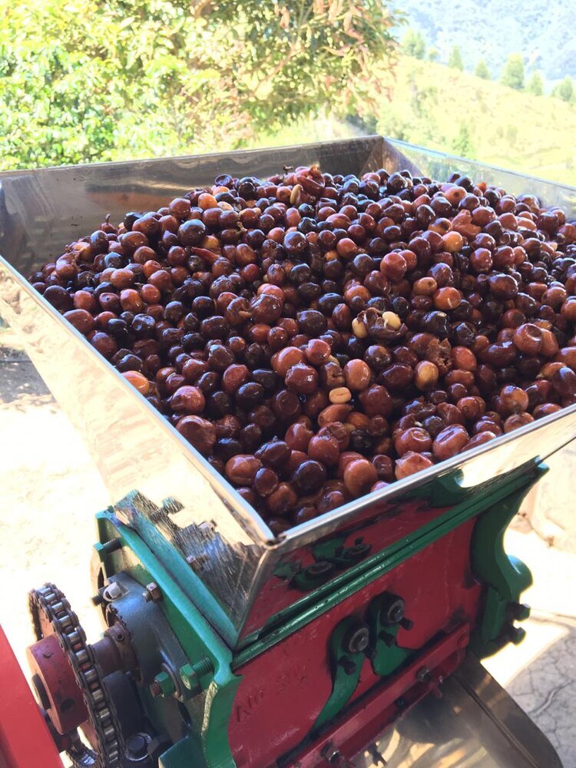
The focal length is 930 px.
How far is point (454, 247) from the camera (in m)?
0.726
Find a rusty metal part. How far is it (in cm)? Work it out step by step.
Pixel: (56, 684)
Opposite edges: (40, 640), (73, 729)
Size in the image = √((73 − 40)² + (729 − 640)²) = 95 px
Real size ≈ 6.1 cm
Distance = focal length × real size ÷ size in the image = 930 × 6.1 ÷ 95 = 59.7 cm
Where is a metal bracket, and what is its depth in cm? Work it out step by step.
Pixel: (344, 665)
Opposite edges: (320, 727), (356, 619)
Size in the image = √((356 − 320)² + (727 − 619)²) = 114 px
Real size ≈ 7.4 cm
Distance = focal length × real size ÷ size in the image = 930 × 7.4 ÷ 114 = 60.4 cm
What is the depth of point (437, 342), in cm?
65.8
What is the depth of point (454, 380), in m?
0.652
